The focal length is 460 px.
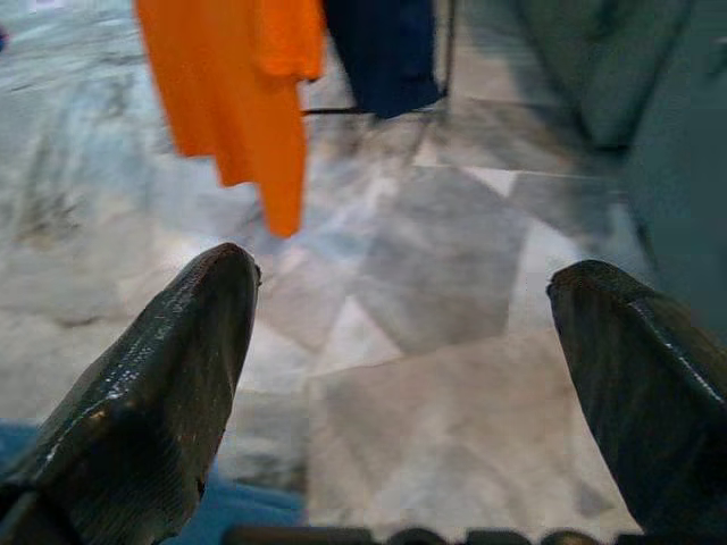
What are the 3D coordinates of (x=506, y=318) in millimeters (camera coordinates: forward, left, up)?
(825, -255, -90)

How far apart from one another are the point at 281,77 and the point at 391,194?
44.8cm

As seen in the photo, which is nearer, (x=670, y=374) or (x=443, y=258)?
(x=670, y=374)

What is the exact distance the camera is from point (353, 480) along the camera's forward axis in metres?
0.66

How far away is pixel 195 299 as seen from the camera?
0.07 metres

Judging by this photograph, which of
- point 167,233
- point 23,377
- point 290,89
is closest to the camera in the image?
point 290,89

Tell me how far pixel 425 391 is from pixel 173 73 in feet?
2.18

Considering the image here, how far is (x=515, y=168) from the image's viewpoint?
1053 millimetres

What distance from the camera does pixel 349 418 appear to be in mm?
721

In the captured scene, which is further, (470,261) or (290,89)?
(470,261)

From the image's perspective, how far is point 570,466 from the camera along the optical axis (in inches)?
26.51

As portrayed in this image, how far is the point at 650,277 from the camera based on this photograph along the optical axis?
858 millimetres

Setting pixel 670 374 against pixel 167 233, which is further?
pixel 167 233

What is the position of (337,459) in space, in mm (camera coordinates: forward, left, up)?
(680, 39, -284)

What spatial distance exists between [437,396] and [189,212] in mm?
635

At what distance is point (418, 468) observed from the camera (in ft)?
2.20

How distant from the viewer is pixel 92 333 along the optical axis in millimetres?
812

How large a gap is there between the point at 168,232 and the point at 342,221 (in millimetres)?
359

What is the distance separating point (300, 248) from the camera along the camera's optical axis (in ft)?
3.01

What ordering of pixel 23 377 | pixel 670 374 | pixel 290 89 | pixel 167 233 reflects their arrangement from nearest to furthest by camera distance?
1. pixel 670 374
2. pixel 290 89
3. pixel 23 377
4. pixel 167 233

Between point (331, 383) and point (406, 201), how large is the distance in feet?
1.42

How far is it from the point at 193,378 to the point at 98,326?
0.88 m

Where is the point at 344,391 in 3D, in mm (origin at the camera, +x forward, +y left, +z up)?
(749, 32, -200)
